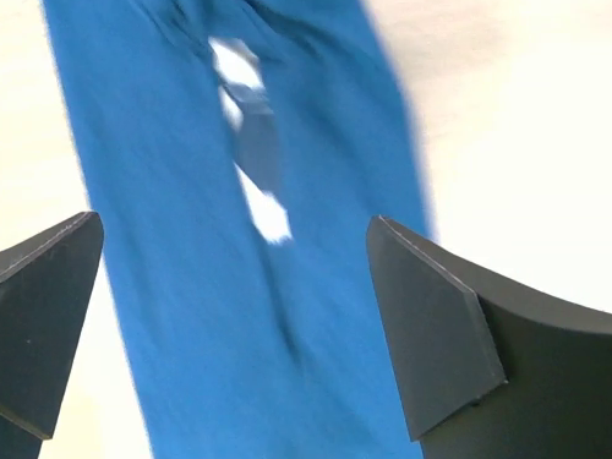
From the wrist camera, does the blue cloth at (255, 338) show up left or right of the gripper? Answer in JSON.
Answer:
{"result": "right"}
